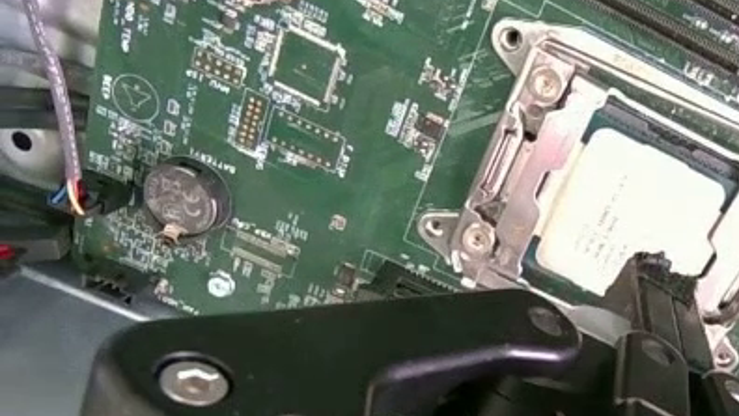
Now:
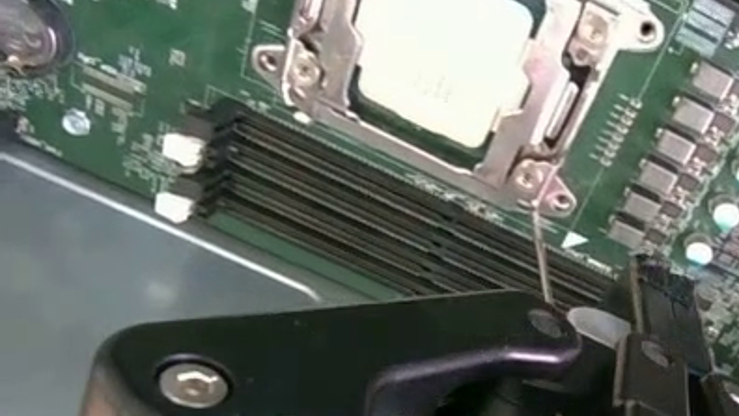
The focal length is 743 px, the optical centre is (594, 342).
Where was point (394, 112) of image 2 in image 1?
[568, 280]
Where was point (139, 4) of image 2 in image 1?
[305, 173]
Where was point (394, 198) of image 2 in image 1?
hidden
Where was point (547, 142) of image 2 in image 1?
[722, 306]
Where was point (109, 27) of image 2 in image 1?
[270, 194]
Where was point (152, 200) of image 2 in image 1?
hidden
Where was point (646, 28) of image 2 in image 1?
out of view
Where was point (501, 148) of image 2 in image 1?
hidden
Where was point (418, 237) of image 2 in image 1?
hidden
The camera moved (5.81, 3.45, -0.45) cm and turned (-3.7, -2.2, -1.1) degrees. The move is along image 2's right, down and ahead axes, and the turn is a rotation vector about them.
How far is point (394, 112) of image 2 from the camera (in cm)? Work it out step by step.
Same point in image 1: (568, 280)
Lens distortion: small
Without the rotation = (568, 280) rotated by (3.7, 2.2, 1.1) degrees = (598, 231)
Shift in x = 598 − 394 = 204 px
Pixels from centre = 598 − 594 = 4 px
Depth = (focal length × move right − pixels from centre × move ahead) ÷ shift = (743 × 5.81 − 4 × (-0.45)) ÷ 204 = (4316.83 − (-1.8)) ÷ 204 = 4318.63 ÷ 204 = 21.2 cm
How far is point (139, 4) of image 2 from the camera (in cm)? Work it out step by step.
Same point in image 1: (305, 173)
Lens distortion: too large to triangulate
Depth by eye ≈ 20.7 cm
